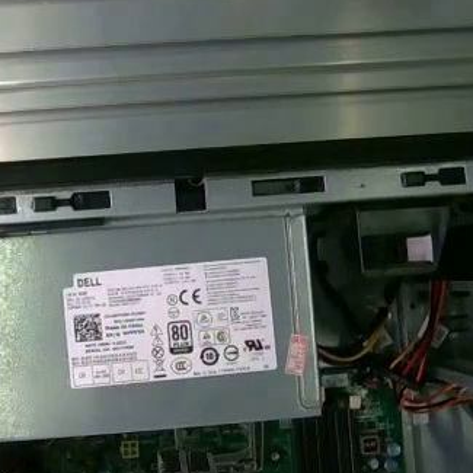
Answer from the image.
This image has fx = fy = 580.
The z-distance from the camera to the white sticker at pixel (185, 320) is 0.216 metres.
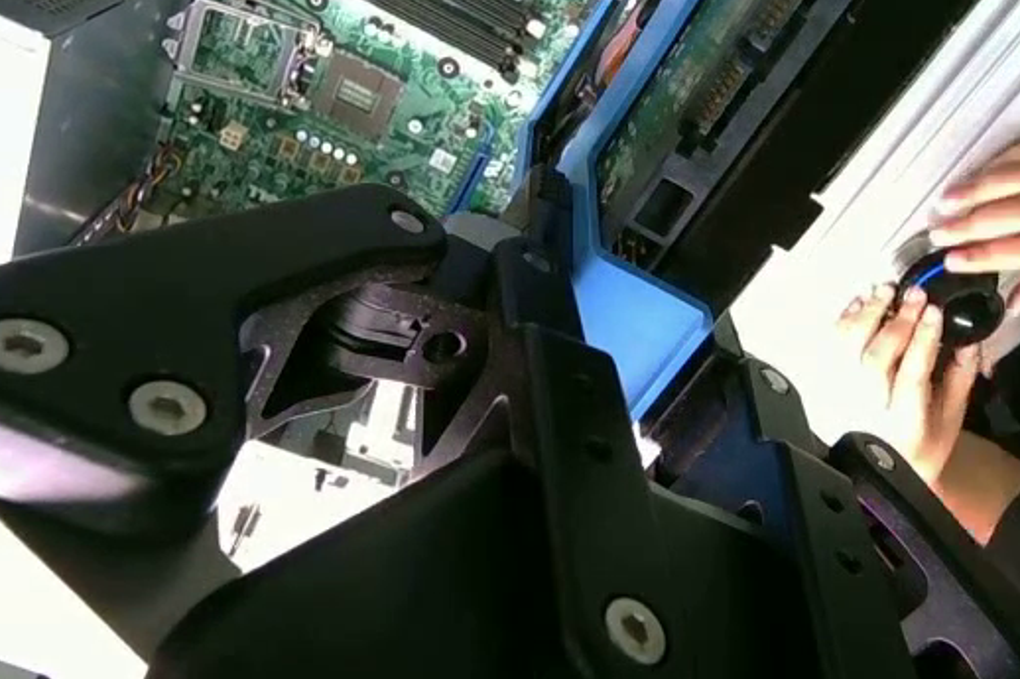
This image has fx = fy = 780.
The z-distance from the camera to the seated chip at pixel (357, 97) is 0.427 metres.
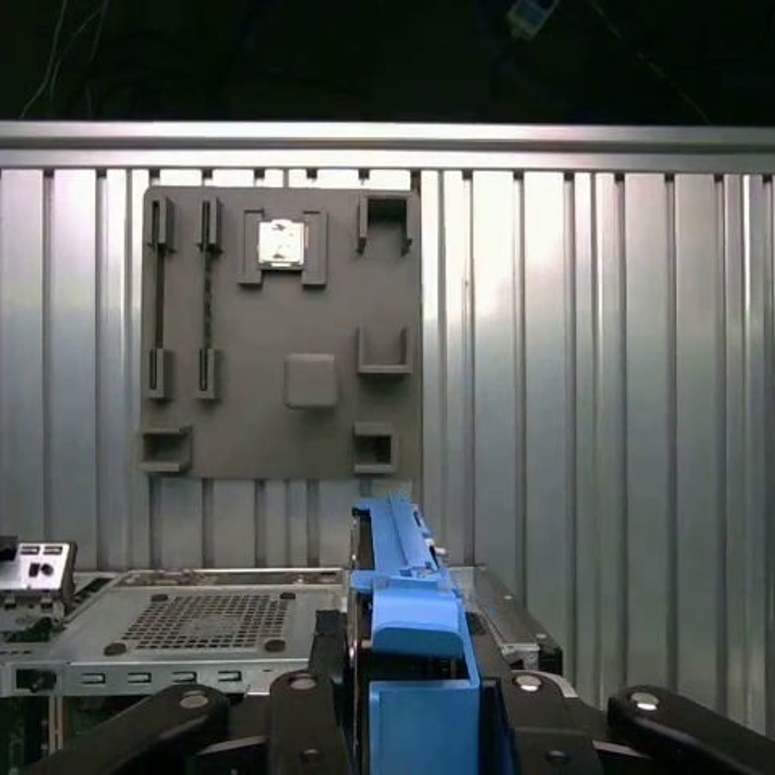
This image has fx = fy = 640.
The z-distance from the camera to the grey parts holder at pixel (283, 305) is 0.473 metres.
